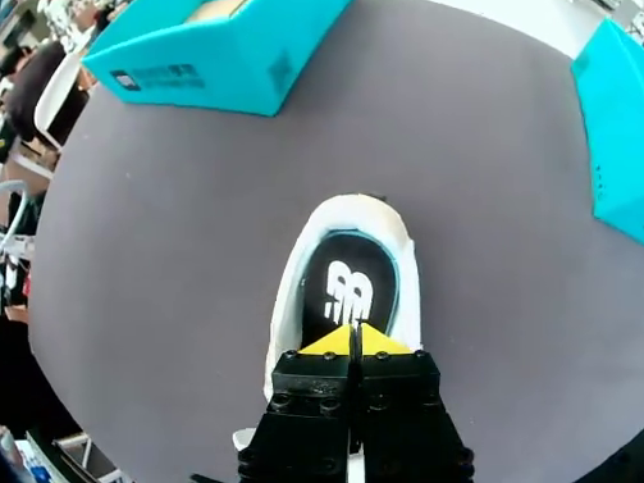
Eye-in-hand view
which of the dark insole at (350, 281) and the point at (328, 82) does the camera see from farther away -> That would be the point at (328, 82).
